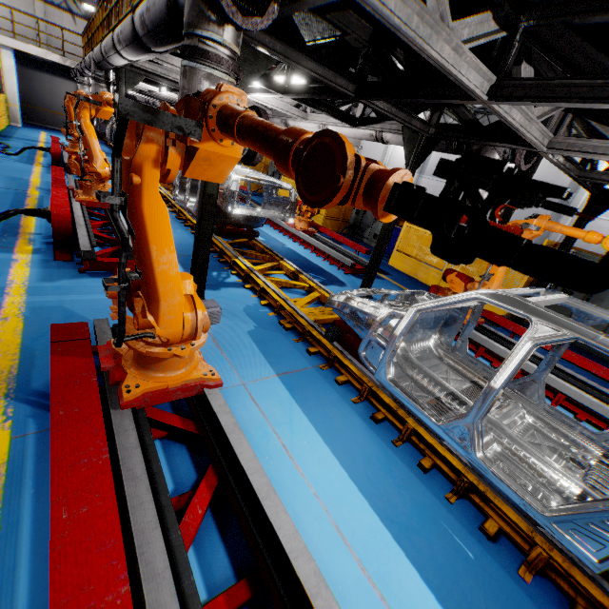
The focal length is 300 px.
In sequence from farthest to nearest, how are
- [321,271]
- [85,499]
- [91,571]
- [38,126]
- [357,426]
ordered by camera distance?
[38,126]
[321,271]
[357,426]
[85,499]
[91,571]

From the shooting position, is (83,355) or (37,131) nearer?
(83,355)

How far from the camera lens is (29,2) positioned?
2311cm

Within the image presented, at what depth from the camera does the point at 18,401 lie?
101 inches

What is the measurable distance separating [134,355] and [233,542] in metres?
1.60

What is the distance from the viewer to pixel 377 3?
2016 mm

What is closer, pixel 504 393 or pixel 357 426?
pixel 357 426

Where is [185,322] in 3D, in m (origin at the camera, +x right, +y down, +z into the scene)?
(-0.85, 0.12, 2.16)

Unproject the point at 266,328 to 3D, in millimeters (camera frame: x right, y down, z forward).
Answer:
(-574, 371, 4652)

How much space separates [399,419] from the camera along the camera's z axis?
3475 millimetres

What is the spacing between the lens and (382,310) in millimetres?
3355

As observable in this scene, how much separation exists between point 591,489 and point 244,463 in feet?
10.1

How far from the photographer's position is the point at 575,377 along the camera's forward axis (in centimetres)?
525

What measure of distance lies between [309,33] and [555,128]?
13.0ft

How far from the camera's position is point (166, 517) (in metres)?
1.81

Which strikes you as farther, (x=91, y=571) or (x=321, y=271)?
(x=321, y=271)

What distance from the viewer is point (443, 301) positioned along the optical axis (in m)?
2.84

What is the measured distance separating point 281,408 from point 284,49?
420 centimetres

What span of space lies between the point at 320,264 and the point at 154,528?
7.36 metres

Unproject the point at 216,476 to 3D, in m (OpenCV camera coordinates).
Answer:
(-0.65, 1.27, 2.25)

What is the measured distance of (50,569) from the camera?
4.16ft

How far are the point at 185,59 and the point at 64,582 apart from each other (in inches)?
143

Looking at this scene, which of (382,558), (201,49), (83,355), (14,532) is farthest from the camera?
(201,49)
